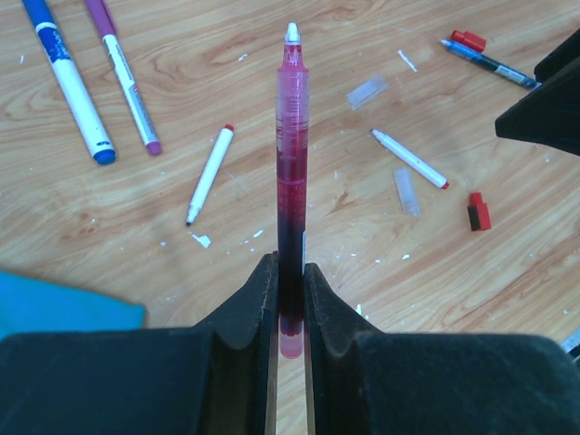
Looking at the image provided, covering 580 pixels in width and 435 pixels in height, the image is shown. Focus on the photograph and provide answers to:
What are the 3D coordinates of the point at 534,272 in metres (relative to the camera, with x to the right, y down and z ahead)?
(0.223, 0.050, 0.325)

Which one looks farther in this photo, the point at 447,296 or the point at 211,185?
the point at 447,296

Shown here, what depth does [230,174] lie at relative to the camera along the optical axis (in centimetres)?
28.6

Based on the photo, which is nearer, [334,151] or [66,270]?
[66,270]

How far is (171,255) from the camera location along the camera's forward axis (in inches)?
10.44

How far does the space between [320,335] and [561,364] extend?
0.159 feet

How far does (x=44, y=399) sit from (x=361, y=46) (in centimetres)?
36.2

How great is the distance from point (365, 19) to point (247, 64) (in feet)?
0.416

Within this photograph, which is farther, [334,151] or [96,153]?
[334,151]

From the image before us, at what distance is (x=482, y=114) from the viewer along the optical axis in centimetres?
34.9

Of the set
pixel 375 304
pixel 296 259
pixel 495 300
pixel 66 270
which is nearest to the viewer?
pixel 296 259

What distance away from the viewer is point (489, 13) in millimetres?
377

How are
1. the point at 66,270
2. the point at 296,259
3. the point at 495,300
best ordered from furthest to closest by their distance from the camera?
the point at 495,300 > the point at 66,270 > the point at 296,259

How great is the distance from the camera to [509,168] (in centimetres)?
34.2

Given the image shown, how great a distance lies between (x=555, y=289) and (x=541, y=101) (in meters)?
0.222

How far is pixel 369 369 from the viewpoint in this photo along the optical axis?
0.034 m

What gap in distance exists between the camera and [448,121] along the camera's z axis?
33.9cm

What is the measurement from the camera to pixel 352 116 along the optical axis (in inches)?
12.54

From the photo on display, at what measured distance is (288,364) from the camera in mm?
266

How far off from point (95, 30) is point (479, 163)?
1.147 ft

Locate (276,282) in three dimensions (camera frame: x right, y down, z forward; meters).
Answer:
(-0.005, 0.022, 0.121)

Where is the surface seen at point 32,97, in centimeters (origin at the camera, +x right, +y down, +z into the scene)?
(-19.0, -8.8, 26.7)

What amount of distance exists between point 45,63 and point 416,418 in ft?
1.118
